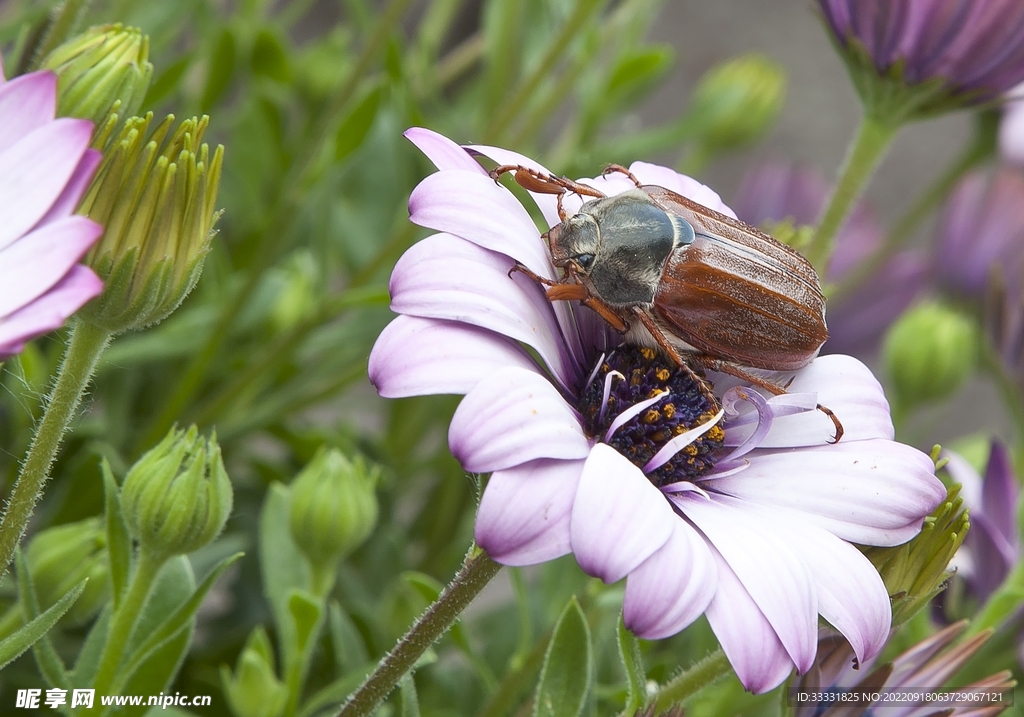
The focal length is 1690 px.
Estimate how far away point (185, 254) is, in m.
0.132
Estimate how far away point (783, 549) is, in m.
0.134
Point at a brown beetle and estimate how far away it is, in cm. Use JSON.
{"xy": [684, 279], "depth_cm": 14.5}
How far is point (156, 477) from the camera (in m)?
0.146
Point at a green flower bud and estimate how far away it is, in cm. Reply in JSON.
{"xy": [152, 221], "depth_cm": 13.0}
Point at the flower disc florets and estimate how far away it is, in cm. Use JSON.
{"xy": [650, 418], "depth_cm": 15.3}
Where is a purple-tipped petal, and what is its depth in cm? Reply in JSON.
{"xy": [845, 488], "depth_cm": 14.2}
